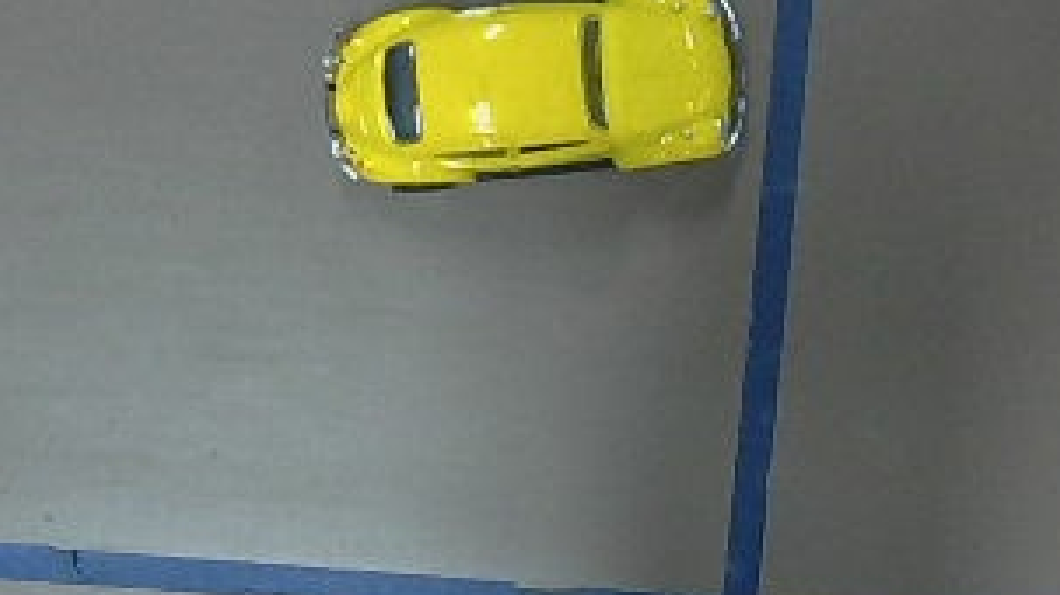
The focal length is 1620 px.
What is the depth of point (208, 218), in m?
0.461
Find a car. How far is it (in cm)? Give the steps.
Position in the image: (533, 92)
Opposite edges: (331, 110), (738, 67)
Apparent size = √((738 − 331)² + (110 − 67)²) = 409 px
True size ≈ 10.9 cm
Distance from the camera = focal length × true size / apparent size = 1620 × 10.9 / 409 = 43.2 cm
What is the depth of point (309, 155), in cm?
45.9
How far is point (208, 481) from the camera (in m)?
0.471
